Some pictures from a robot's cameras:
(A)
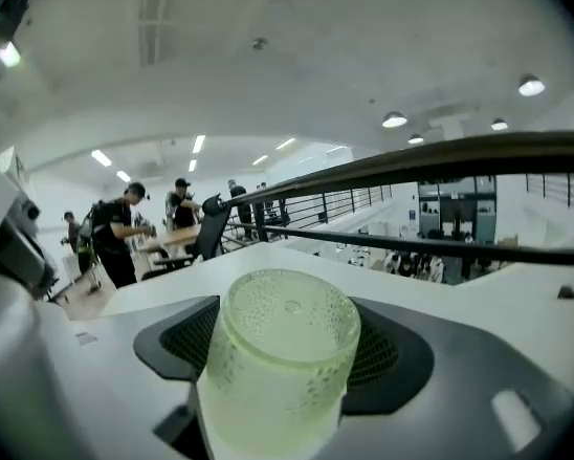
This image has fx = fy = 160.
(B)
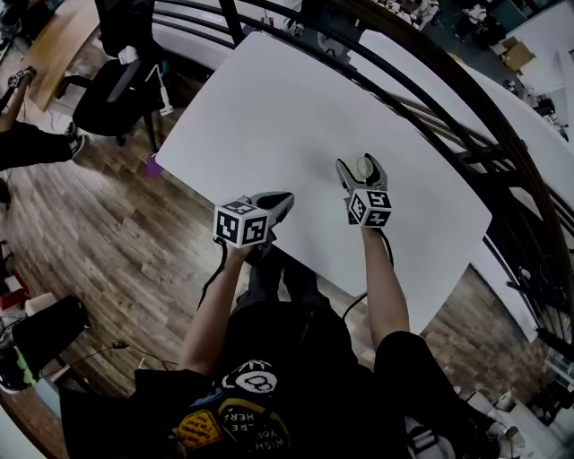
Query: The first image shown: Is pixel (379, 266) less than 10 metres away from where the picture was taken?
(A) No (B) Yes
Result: B
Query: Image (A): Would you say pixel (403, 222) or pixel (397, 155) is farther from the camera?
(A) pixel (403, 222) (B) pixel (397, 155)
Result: A
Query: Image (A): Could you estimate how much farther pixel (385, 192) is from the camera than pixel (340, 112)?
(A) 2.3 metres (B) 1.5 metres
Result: A
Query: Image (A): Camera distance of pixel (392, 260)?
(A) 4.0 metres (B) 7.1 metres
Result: A
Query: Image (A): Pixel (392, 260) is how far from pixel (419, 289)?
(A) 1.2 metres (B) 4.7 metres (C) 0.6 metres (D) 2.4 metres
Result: B
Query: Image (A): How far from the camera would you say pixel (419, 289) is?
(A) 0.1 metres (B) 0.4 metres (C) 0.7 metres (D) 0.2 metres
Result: D
